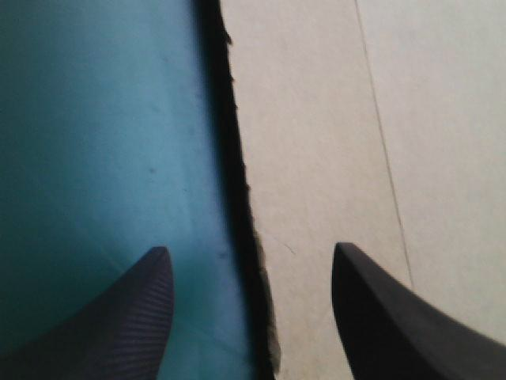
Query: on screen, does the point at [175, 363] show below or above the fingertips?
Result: The point at [175, 363] appears below the fingertips in the image.
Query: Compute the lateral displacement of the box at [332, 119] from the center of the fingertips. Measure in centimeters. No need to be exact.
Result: Relative to the jaws, the side-to-side position of the box at [332, 119] is 5 centimeters to the right.
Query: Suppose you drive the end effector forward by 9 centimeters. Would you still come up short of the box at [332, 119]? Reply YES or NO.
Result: YES
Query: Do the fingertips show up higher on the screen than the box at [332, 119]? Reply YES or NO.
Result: NO.
